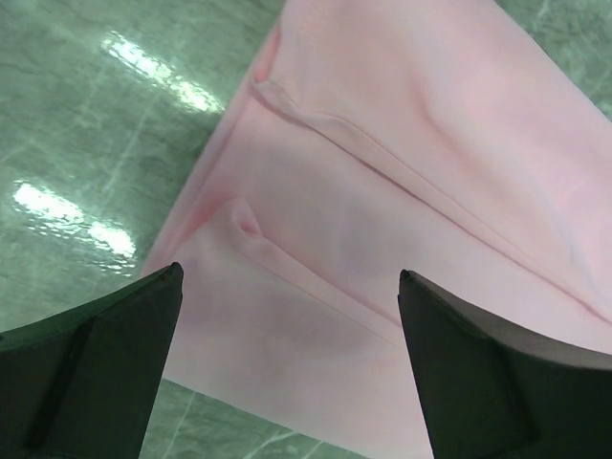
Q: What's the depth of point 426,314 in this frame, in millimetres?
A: 115 millimetres
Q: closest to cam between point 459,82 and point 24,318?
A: Point 24,318
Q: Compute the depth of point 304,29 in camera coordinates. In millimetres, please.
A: 176 millimetres
